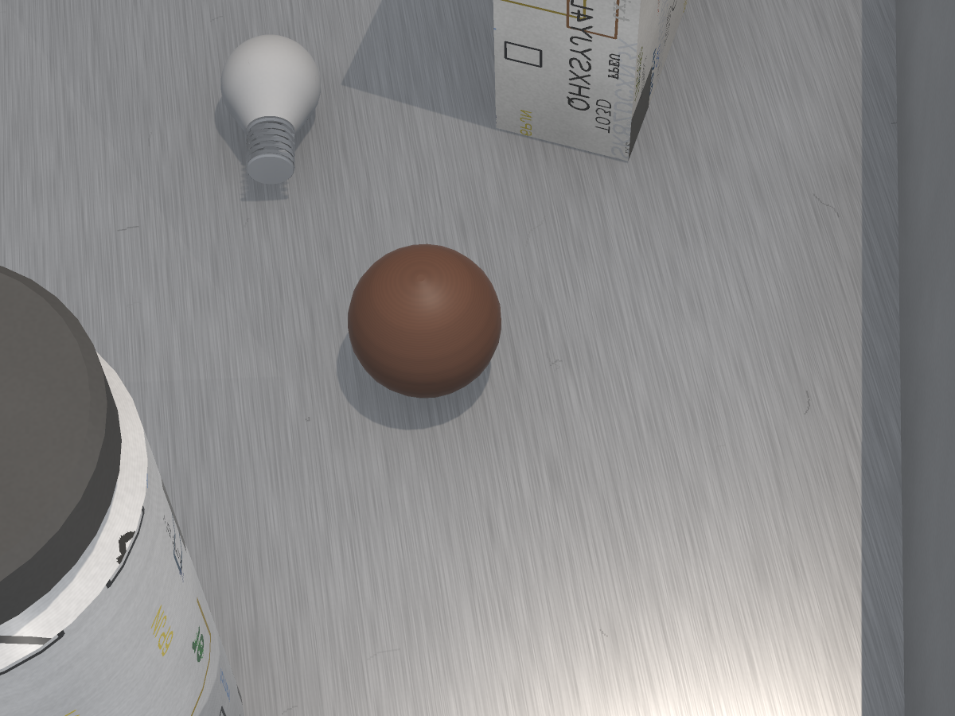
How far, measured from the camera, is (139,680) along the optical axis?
0.961 feet

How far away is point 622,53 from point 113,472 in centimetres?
19.8

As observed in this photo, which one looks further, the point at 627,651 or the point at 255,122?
the point at 255,122

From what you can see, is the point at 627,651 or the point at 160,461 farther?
the point at 160,461

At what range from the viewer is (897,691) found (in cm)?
37.8

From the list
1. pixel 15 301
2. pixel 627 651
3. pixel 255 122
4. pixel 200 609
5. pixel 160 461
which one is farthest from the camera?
pixel 255 122

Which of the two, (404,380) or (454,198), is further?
(454,198)

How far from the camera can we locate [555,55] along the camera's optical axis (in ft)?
1.403

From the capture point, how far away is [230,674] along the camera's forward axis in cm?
35.7

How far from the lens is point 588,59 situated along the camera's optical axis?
42.5cm

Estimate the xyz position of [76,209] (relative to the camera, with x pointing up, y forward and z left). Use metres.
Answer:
(0.037, 0.449, 0.099)

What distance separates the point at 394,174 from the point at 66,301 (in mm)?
86

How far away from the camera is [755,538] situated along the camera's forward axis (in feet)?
1.304

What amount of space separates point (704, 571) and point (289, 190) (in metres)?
0.142

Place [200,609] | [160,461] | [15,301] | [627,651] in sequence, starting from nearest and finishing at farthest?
[15,301] < [200,609] < [627,651] < [160,461]

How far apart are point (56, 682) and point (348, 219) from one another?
0.641ft

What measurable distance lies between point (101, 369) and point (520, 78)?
0.654 feet

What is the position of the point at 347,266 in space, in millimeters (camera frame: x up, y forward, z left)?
(22, 438, 31)

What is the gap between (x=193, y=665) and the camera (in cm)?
31.6

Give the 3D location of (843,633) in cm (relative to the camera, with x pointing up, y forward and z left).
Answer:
(-5.9, 38.5, -7.8)

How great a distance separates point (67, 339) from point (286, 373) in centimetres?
15.9

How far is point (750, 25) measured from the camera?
47.5cm

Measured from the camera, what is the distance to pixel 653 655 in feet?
1.259
